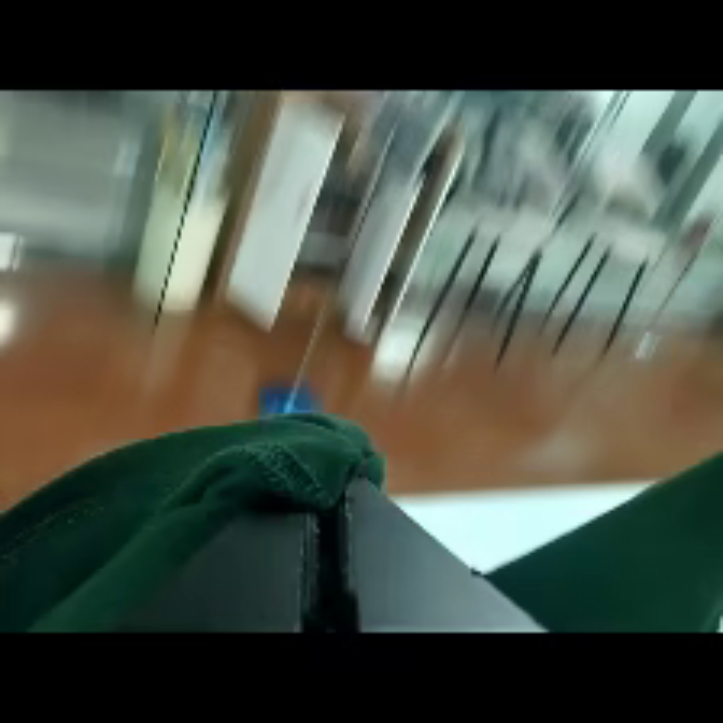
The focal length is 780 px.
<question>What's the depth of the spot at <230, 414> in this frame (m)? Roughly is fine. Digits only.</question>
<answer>2.8</answer>
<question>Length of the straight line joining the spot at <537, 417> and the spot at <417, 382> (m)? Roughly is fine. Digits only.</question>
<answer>0.6</answer>
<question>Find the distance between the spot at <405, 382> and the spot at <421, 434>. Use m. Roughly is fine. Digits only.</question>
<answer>0.4</answer>
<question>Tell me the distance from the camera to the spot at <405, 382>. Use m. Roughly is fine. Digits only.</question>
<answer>3.5</answer>
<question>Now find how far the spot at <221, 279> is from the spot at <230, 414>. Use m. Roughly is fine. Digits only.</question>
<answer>0.7</answer>
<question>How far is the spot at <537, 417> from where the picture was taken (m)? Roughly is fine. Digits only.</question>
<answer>3.6</answer>
